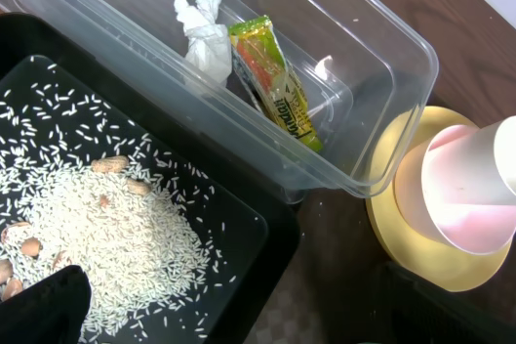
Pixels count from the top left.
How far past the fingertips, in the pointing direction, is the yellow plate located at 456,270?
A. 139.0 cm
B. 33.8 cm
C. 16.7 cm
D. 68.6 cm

C

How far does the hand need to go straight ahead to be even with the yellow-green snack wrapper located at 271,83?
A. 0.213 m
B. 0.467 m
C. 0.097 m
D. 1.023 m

A

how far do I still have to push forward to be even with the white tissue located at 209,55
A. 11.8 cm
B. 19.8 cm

B

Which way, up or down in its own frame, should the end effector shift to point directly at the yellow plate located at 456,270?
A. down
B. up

A

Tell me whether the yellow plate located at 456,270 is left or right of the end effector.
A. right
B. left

A

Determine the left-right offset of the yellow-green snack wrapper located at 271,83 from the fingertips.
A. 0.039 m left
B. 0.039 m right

B

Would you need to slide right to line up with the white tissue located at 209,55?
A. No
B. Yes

A

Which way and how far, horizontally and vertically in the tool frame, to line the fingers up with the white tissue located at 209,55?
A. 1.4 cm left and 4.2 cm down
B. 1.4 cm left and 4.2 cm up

B

